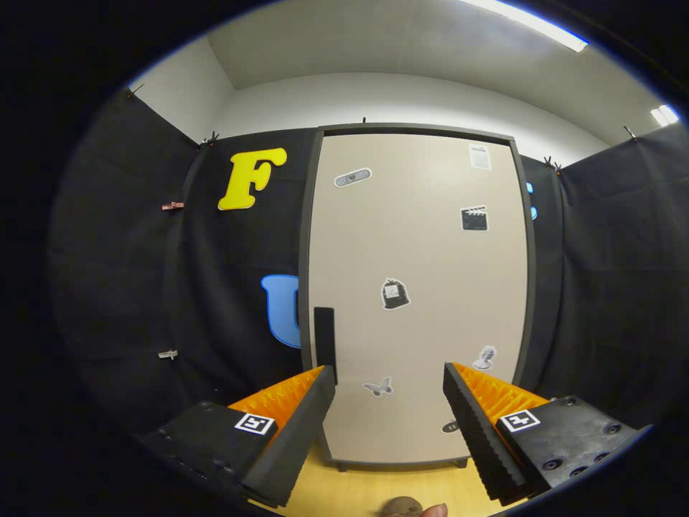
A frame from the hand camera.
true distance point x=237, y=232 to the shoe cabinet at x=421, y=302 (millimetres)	774
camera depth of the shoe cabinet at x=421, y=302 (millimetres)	322
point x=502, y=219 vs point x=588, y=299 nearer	point x=502, y=219
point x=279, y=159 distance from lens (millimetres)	901
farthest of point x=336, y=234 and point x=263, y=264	point x=263, y=264
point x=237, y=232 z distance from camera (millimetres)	849
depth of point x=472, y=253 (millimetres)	311
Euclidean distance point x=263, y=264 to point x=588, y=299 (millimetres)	1344
